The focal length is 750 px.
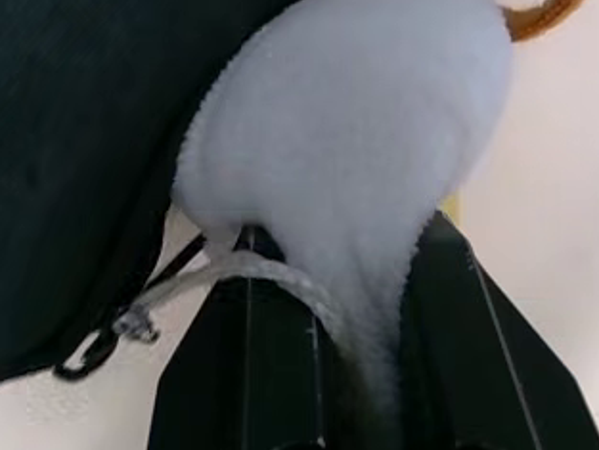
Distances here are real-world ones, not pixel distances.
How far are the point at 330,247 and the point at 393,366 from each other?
1.2cm

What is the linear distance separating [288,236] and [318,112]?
0.01m

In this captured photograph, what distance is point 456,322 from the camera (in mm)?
67

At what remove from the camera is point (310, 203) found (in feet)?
0.25

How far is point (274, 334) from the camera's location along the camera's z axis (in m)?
0.07

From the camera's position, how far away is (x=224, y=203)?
0.08 m

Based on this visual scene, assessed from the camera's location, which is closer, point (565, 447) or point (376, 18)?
point (565, 447)

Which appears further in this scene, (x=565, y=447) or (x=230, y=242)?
(x=230, y=242)

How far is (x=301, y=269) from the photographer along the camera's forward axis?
2.88 inches

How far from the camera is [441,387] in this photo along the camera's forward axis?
0.209ft

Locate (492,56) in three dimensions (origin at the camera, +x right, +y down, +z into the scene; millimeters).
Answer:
(23, -20, 90)

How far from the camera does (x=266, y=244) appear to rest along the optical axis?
7.4cm

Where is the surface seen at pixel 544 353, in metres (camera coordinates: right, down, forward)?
(0.021, 0.011, 0.067)

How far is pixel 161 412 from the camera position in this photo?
0.210ft

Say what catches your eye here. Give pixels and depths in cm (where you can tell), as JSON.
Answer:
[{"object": "white plush duck", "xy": [368, 92], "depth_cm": 7.9}, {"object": "white cord", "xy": [140, 311]}]

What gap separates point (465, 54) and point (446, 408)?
0.136 ft
